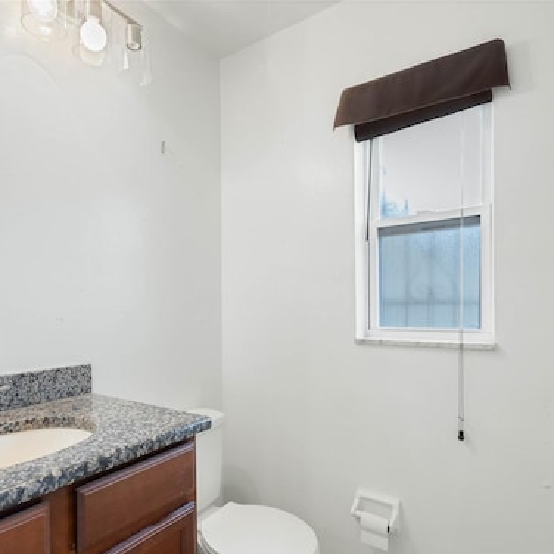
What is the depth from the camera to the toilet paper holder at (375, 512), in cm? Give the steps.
Opposite edges: (350, 507), (399, 519)
Actual size across the line of sight: about 20.6 cm
Apparent size = sqrt((399 - 350)^2 + (519 - 507)^2) = 50 px
Focal length: about 410 px
Depth = focal length * actual size / apparent size = 410 * 20.6 / 50 = 168.9 cm
